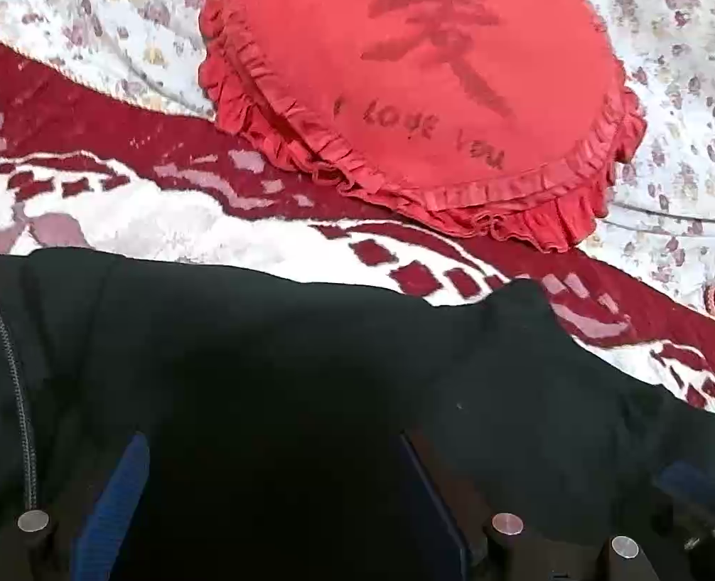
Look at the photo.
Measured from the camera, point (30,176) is 10 in away.
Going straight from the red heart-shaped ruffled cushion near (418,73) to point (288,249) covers 7 in.
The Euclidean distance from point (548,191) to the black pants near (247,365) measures 12 in.
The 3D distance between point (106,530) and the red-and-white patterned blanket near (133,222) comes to 8 in.
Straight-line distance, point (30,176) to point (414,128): 11 in.
